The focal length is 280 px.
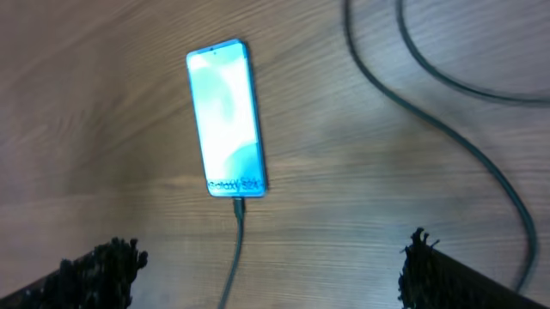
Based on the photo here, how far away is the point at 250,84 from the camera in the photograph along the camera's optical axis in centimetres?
27.4

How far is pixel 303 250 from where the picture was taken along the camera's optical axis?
0.942 ft

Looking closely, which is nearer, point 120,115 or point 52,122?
point 120,115

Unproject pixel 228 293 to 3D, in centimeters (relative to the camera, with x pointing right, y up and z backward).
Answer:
(-5.4, -17.3, -34.0)

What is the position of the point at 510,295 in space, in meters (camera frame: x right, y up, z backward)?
(0.052, -0.031, -0.060)

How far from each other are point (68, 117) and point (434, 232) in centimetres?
49.2

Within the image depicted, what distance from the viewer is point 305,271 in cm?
29.0

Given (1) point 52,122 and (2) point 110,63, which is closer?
(2) point 110,63

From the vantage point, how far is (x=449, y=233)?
0.23 m

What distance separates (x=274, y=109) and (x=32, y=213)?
518 mm

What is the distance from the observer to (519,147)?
0.659 feet

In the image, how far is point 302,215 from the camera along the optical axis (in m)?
0.28

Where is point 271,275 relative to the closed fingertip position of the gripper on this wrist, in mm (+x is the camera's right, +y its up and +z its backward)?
(-1, -101, -214)

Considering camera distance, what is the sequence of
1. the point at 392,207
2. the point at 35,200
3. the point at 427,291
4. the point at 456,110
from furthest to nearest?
the point at 35,200
the point at 392,207
the point at 456,110
the point at 427,291

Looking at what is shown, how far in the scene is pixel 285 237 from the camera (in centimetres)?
29.3

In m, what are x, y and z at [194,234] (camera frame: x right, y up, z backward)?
(-0.097, -0.102, -0.347)

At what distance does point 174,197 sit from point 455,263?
0.33 m

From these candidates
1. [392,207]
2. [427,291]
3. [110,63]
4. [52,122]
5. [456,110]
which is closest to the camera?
[427,291]

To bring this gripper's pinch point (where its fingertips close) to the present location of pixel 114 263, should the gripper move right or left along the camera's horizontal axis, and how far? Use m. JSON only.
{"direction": "left", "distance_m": 0.046}

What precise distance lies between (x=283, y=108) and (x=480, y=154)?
0.547ft

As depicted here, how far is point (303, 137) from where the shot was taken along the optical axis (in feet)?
0.88

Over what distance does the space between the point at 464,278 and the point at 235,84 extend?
0.812 feet

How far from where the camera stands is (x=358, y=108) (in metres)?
0.24

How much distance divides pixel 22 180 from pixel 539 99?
0.71 metres

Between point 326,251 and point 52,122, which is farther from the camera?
point 52,122

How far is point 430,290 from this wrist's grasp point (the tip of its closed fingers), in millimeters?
49

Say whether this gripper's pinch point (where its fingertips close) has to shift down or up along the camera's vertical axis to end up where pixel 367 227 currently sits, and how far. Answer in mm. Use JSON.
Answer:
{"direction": "down", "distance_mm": 33}
